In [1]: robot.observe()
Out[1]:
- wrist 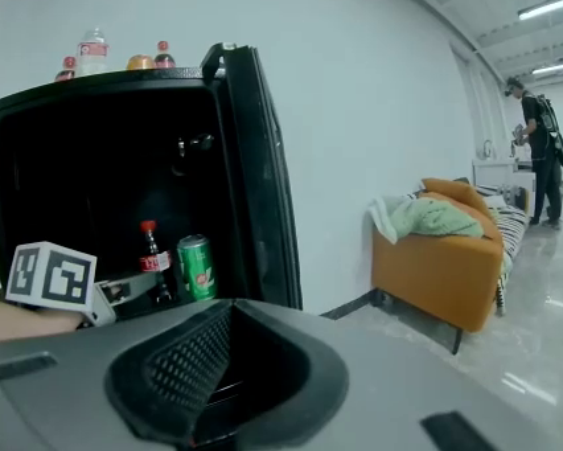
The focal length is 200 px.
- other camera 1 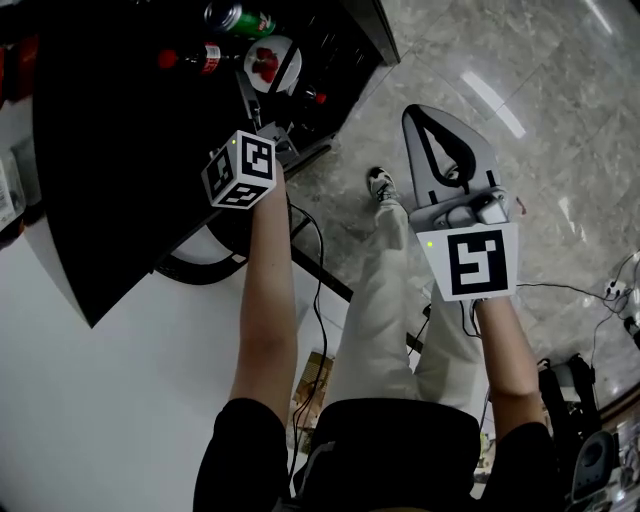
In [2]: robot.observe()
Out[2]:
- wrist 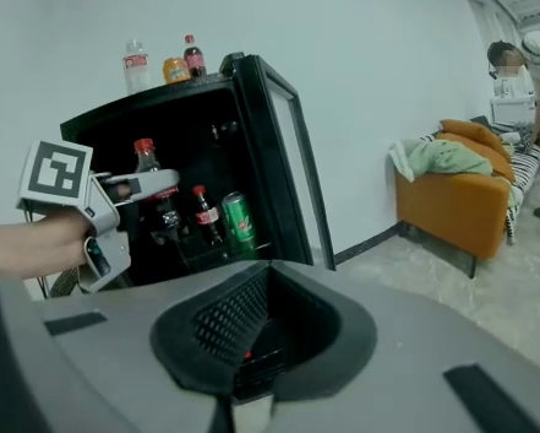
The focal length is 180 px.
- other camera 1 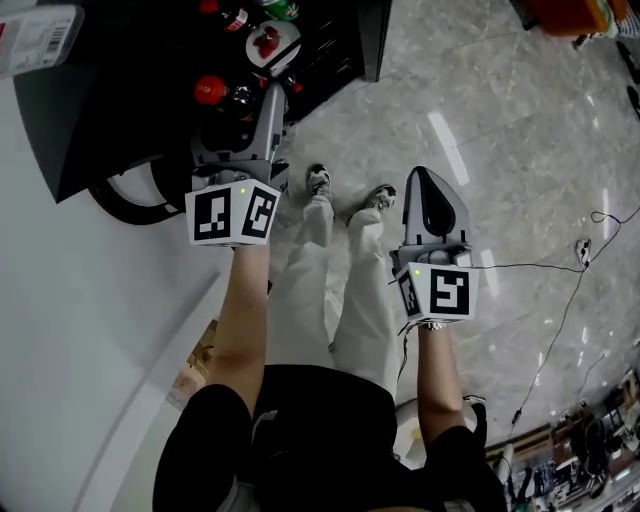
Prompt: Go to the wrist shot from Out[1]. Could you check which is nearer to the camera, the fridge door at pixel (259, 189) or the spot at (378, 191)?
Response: The fridge door at pixel (259, 189).

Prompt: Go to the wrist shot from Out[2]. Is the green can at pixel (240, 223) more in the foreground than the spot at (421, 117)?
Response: Yes.

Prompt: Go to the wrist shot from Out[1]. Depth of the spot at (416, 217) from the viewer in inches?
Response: 34.4in.

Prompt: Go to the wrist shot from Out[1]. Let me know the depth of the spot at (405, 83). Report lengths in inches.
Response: 48.1in.

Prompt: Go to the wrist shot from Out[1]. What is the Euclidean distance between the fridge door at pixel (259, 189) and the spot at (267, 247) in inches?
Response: 2.9in.

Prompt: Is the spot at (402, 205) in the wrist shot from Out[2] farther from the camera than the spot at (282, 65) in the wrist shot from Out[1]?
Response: Yes.

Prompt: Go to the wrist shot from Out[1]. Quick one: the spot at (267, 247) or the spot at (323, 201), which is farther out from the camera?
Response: The spot at (323, 201).

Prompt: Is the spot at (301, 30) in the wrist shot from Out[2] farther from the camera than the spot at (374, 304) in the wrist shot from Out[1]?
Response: No.

